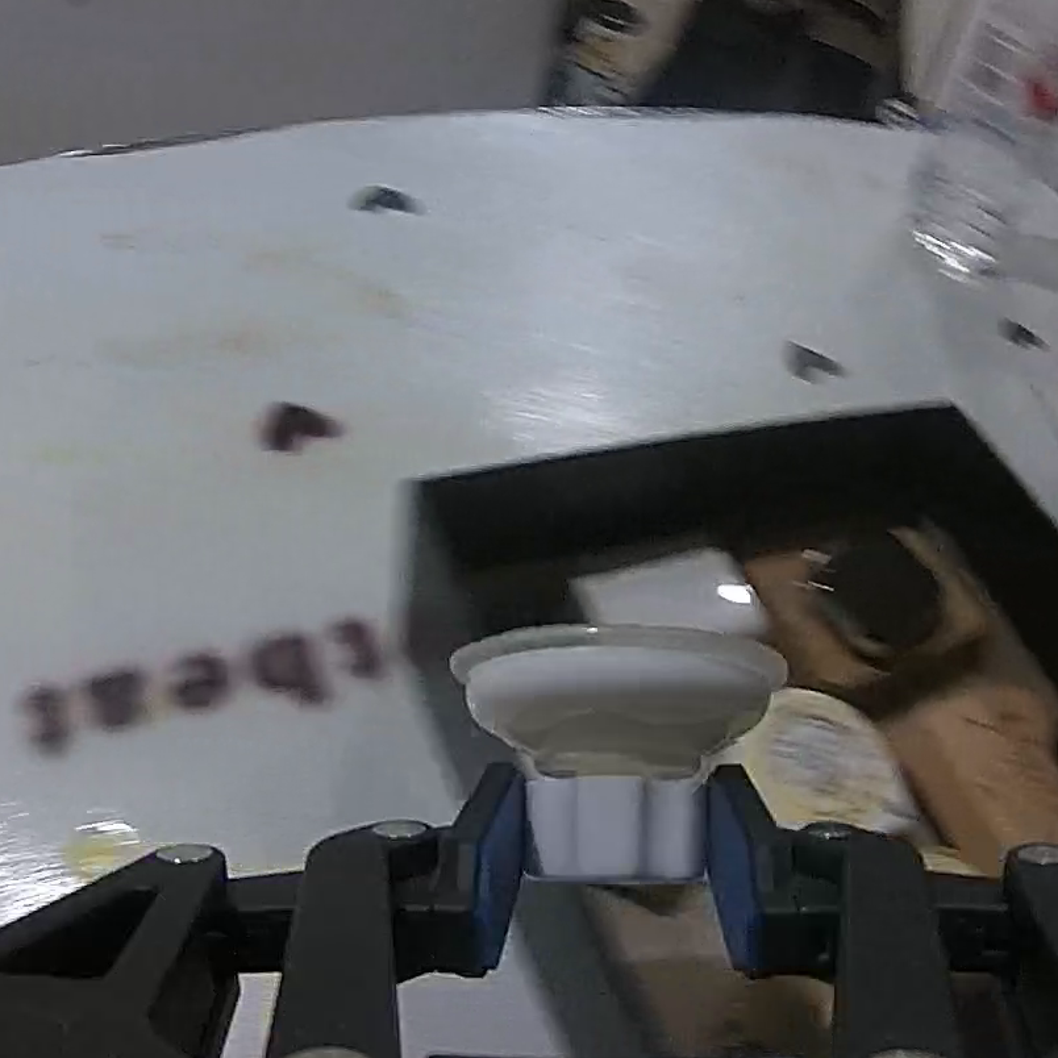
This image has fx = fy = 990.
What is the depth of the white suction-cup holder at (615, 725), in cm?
14.3
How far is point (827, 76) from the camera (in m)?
1.163
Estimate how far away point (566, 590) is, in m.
0.299
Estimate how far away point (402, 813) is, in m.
0.263
